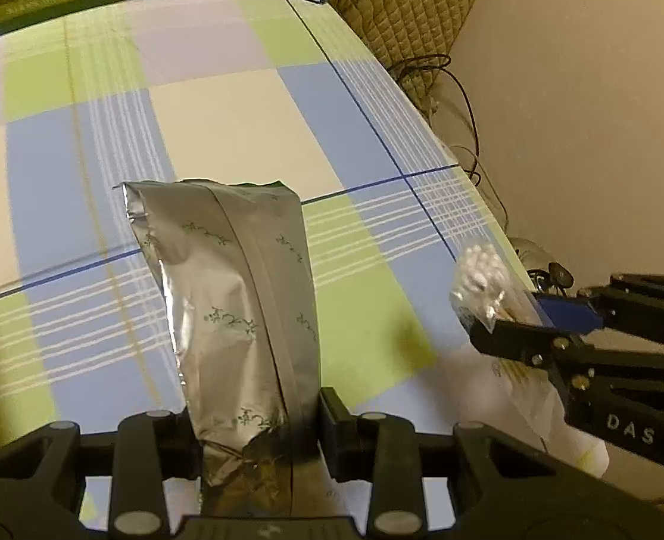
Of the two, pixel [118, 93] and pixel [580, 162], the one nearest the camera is pixel [118, 93].
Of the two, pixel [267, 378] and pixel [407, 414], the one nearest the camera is pixel [267, 378].
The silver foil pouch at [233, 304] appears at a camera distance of 12 cm.
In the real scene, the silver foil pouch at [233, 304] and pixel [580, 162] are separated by 89 cm, point to point.
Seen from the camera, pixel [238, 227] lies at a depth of 14 cm.
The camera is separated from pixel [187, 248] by 12 cm.
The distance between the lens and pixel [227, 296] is 12 cm.
